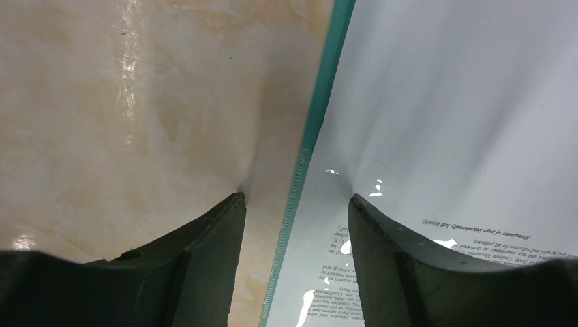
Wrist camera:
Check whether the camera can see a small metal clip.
No.
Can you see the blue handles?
No.
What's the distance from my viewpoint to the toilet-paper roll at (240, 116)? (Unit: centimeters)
No toilet-paper roll in this image.
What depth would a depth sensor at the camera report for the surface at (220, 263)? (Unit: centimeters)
10.3 cm.
